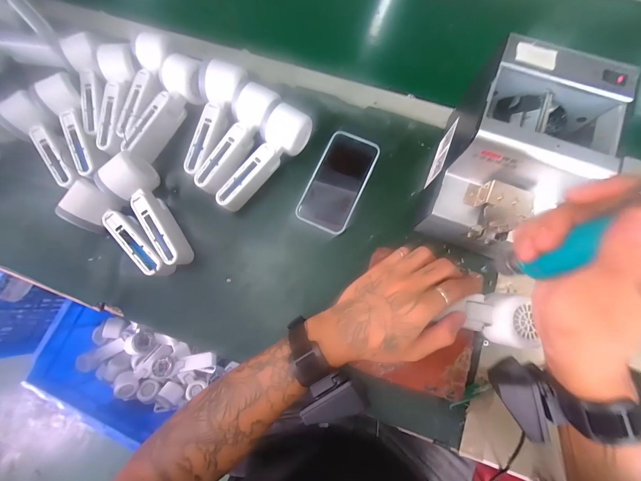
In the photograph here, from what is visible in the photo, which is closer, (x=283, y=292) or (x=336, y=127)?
(x=283, y=292)

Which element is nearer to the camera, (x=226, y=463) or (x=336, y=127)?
(x=226, y=463)

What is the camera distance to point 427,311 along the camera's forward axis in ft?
0.848

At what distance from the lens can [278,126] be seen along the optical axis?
0.356 metres

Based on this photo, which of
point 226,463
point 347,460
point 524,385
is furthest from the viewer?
point 347,460

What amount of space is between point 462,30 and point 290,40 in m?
0.439

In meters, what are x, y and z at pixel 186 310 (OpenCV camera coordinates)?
(-0.179, 0.094, 0.366)

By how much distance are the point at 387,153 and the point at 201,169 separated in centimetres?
26.1

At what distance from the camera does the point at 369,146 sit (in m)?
0.392

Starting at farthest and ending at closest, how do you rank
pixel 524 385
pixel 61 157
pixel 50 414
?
1. pixel 50 414
2. pixel 61 157
3. pixel 524 385

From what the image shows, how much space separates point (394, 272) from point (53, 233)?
44.4 centimetres

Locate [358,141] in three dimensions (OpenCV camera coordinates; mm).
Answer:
(55, -143, 395)

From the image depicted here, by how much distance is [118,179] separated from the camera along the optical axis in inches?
13.62

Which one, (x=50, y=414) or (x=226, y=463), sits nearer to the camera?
(x=226, y=463)

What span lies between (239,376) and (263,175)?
0.822ft

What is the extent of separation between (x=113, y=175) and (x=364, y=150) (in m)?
0.329

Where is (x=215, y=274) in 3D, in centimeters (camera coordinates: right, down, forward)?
(-14.3, 4.6, 37.1)

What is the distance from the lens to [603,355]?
0.579ft

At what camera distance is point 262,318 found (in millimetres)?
360

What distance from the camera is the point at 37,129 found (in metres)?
0.368

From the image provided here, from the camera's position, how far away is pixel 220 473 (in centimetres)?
27.2

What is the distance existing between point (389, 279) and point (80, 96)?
47.8cm

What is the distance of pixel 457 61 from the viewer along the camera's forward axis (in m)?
0.587
